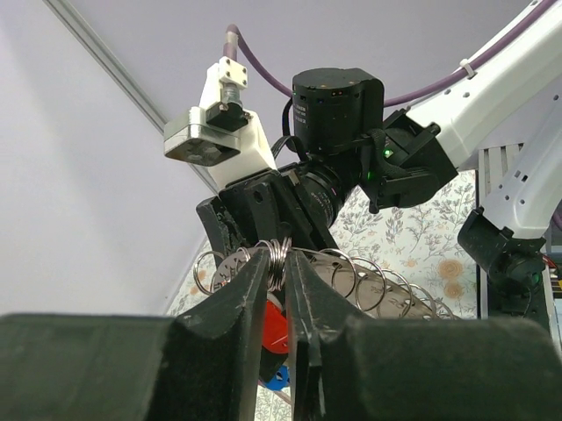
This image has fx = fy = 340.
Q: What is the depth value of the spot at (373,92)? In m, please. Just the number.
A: 0.263
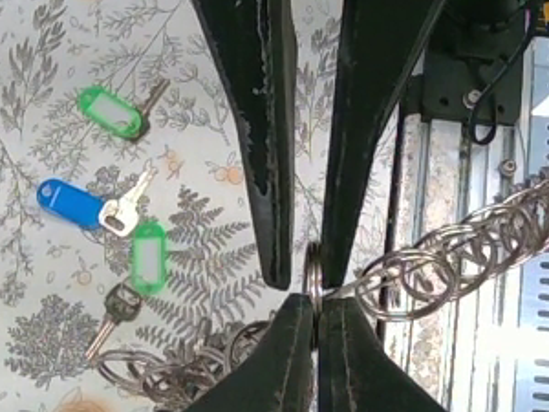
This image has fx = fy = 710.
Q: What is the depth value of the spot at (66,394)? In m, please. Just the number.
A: 0.466
